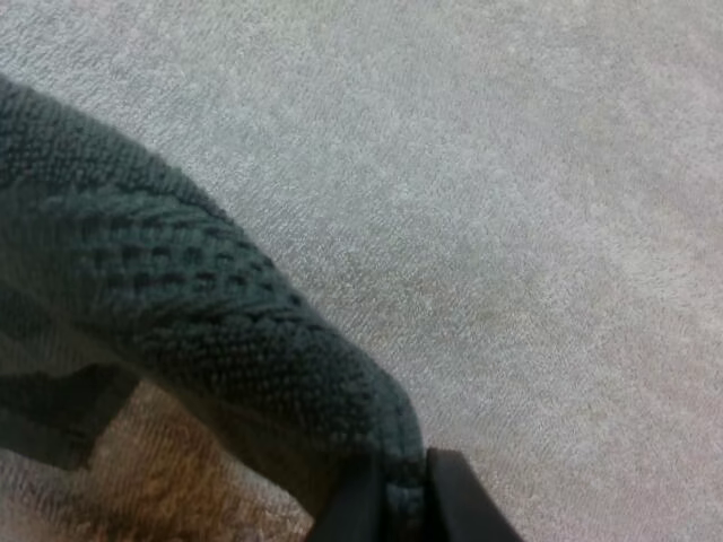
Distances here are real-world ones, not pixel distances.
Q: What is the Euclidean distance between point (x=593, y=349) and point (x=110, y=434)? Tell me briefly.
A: Between point (x=593, y=349) and point (x=110, y=434), the distance is 22.3 centimeters.
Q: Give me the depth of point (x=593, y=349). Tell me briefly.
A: Point (x=593, y=349) is at a depth of 33.9 centimeters.
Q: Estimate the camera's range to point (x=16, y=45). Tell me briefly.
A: The distance between the lens and point (x=16, y=45) is 26.5 centimeters.
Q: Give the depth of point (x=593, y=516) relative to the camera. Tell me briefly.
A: Point (x=593, y=516) sits 32.3 centimeters from the camera.
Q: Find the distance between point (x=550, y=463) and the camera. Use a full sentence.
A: The estimated depth of point (x=550, y=463) from the camera is 32.0 centimeters.
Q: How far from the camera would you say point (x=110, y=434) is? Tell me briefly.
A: Point (x=110, y=434) is at a depth of 25.3 centimeters.
